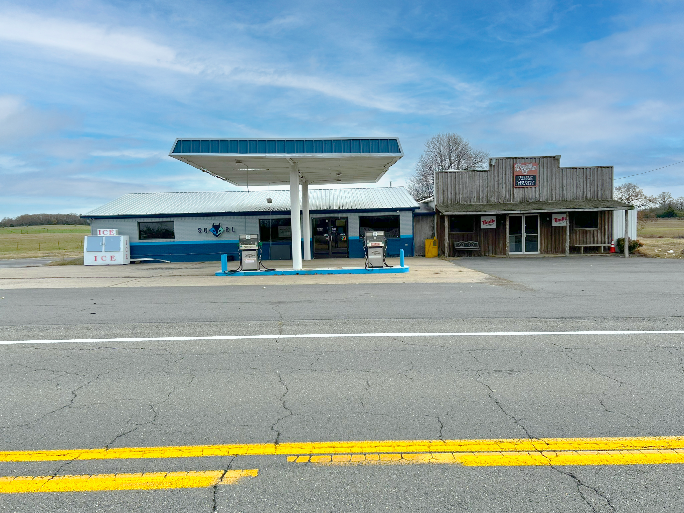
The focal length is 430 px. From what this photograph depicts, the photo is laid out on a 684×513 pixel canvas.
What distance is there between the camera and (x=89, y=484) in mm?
2832

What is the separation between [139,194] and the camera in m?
28.0

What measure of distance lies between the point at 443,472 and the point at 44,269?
2315 centimetres

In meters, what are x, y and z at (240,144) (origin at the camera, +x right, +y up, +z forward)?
(-3.63, 4.01, 15.33)

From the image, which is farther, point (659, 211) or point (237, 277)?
point (659, 211)

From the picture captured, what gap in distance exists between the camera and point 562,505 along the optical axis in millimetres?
2580

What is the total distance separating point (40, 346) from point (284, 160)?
11.6 metres

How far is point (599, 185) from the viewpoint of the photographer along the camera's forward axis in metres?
24.1

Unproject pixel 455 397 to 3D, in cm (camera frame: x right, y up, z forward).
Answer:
(108, -134, 409)

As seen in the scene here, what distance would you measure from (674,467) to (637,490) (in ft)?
1.46

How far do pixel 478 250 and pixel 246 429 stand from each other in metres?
22.1

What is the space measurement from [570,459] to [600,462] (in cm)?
19

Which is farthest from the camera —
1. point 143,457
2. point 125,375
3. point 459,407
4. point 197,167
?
point 197,167

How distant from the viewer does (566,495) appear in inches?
105

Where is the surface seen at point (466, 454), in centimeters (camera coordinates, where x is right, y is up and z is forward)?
(89, -143, 309)

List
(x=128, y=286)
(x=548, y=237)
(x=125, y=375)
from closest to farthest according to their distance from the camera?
1. (x=125, y=375)
2. (x=128, y=286)
3. (x=548, y=237)

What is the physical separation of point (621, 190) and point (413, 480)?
60336 mm

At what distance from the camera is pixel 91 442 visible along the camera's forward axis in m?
3.34

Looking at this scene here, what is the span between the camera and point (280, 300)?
10148 millimetres

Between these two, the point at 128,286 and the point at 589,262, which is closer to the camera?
the point at 128,286

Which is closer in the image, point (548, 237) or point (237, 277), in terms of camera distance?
point (237, 277)

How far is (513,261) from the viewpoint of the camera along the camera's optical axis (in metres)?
20.5

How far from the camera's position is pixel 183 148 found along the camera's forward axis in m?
15.1
